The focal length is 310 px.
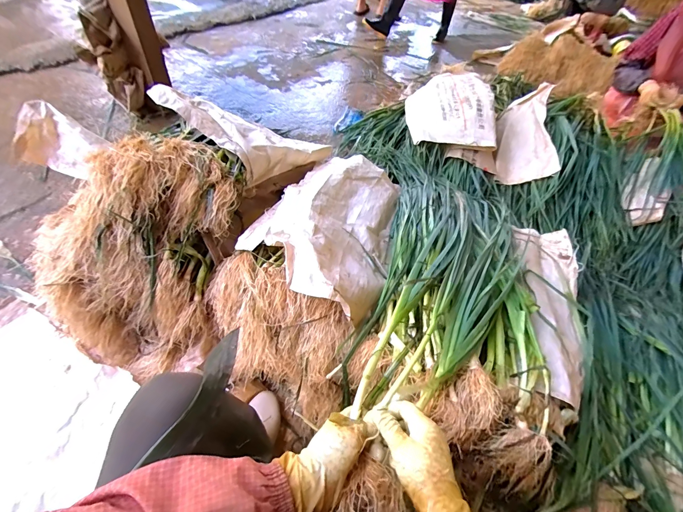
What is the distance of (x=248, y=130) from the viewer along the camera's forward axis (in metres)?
0.820

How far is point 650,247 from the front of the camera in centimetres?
110.4

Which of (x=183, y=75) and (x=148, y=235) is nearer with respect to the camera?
(x=148, y=235)

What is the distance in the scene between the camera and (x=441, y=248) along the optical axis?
0.691 metres

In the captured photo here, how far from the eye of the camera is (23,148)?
71.5 cm

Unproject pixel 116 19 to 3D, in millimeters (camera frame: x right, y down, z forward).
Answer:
(-931, -976, 1272)

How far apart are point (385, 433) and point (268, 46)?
2.685m

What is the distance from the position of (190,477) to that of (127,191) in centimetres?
54.7

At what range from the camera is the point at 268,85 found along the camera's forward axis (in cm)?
186.8

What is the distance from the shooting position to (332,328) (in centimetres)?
61.1

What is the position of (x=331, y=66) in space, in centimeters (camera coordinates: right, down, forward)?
(-7.3, -135.5, 219.6)

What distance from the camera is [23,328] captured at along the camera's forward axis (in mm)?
735

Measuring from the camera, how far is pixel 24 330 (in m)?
0.734

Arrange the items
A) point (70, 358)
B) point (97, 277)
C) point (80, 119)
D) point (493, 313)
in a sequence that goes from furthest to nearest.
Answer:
1. point (80, 119)
2. point (70, 358)
3. point (97, 277)
4. point (493, 313)

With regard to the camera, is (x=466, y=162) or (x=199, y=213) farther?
(x=466, y=162)

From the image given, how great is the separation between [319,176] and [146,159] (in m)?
0.433

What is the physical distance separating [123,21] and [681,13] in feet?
7.644

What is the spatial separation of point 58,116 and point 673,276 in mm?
1886

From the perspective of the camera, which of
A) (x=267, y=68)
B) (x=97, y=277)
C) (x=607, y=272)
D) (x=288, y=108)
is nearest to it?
(x=97, y=277)

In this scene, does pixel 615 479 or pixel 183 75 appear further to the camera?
pixel 183 75

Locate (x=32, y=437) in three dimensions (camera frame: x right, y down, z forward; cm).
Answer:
(-63.7, 37.4, 63.6)

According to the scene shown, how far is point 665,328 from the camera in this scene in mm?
897

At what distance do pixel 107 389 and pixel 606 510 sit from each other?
1074mm
